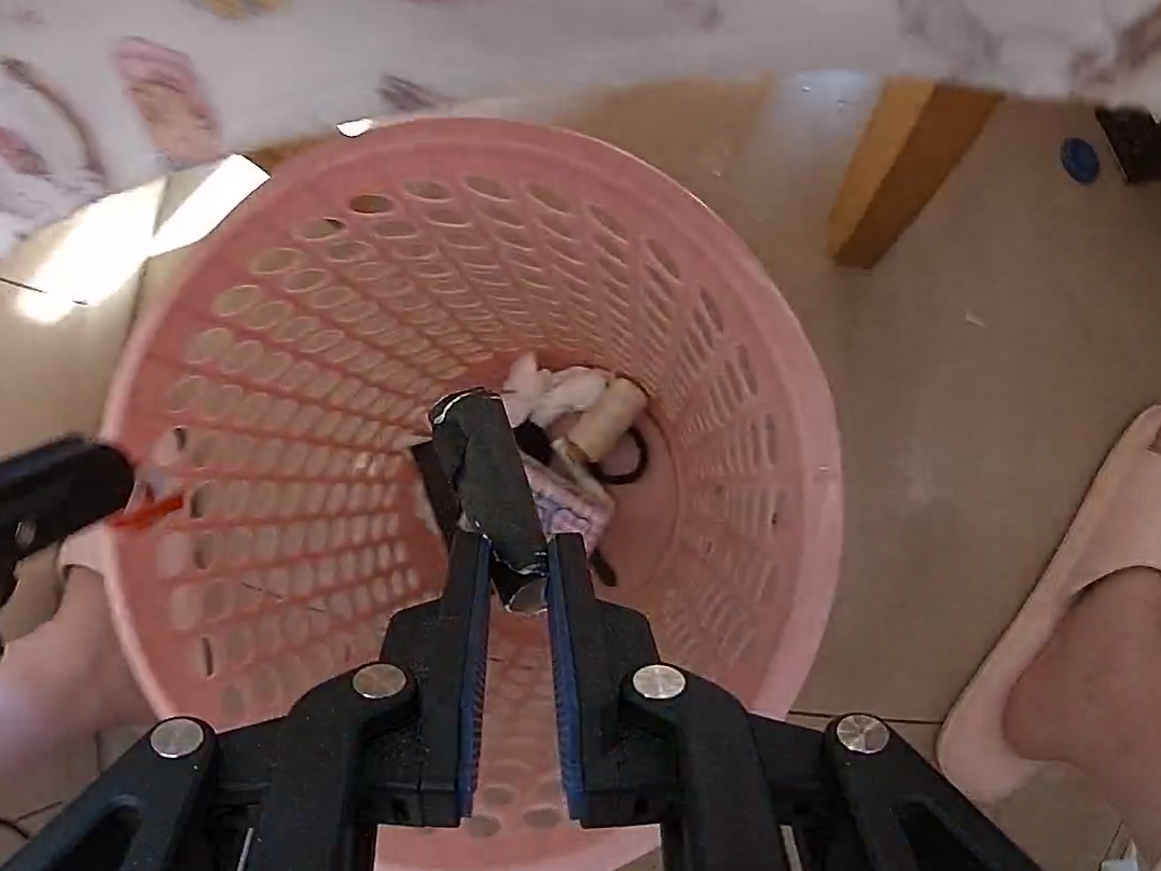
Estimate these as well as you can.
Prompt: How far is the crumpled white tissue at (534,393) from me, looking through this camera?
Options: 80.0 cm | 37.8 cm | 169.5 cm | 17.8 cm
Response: 37.8 cm

